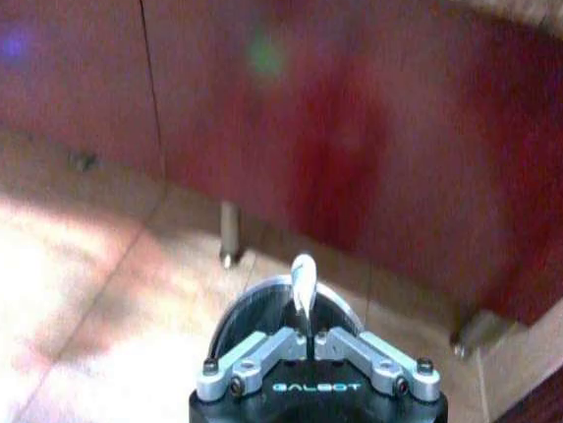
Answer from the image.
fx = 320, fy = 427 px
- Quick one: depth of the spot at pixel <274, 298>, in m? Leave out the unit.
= 0.475
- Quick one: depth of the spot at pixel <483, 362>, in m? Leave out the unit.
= 0.726
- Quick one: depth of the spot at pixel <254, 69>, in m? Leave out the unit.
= 0.487
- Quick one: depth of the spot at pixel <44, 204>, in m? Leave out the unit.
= 0.833
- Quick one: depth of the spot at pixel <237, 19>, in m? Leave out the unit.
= 0.455
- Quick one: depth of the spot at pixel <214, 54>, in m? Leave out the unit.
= 0.493
